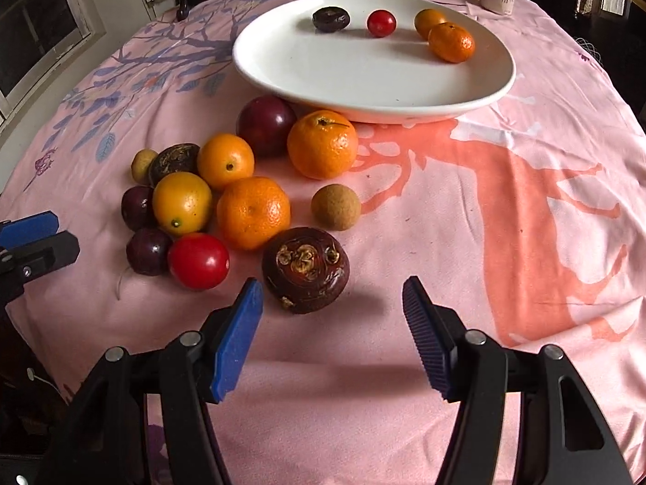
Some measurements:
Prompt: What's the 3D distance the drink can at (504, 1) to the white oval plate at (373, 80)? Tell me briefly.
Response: About 37.9 centimetres apart.

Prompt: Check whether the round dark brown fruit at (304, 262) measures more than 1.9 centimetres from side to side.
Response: Yes.

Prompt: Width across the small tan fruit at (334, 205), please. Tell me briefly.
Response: About 2.5 centimetres, judging by the image.

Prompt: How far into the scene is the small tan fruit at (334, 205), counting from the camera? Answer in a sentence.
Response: The small tan fruit at (334, 205) sits about 13.9 centimetres away.

